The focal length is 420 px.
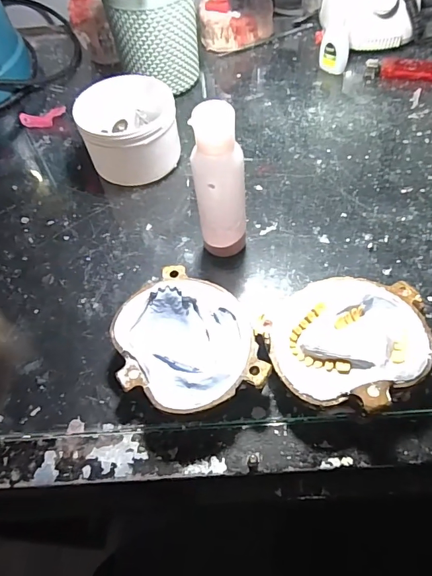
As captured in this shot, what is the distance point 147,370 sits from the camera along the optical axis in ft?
0.926

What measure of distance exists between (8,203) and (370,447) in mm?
390

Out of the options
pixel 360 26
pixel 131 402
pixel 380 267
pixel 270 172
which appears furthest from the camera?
pixel 360 26

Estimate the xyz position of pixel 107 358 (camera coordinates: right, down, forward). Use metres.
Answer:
(-0.083, 0.055, 0.322)

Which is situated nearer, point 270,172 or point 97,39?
point 270,172

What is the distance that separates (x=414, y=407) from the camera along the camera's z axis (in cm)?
28.3

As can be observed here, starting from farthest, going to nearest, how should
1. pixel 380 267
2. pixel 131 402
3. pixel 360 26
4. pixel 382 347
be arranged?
pixel 360 26
pixel 380 267
pixel 131 402
pixel 382 347

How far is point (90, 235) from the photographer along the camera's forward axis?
391 mm

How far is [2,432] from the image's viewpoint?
295 mm

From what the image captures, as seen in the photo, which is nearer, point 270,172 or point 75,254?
point 75,254

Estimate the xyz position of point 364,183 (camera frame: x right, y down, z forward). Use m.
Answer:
(0.143, -0.099, 0.405)

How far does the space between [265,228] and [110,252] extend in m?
0.140

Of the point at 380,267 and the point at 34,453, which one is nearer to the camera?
the point at 34,453

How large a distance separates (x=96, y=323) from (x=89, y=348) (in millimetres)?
22

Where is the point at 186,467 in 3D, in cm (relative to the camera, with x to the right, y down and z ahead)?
(-2.0, 11.9, 27.1)

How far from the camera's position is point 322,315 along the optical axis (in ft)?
0.954

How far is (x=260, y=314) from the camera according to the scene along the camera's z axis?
0.300 m

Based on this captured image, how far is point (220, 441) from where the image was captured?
0.279 m

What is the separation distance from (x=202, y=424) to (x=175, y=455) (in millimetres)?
27

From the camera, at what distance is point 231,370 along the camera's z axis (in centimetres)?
27.7

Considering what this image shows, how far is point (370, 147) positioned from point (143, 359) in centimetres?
31.7

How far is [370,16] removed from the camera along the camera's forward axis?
0.502 m

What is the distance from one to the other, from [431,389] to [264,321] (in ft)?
0.419
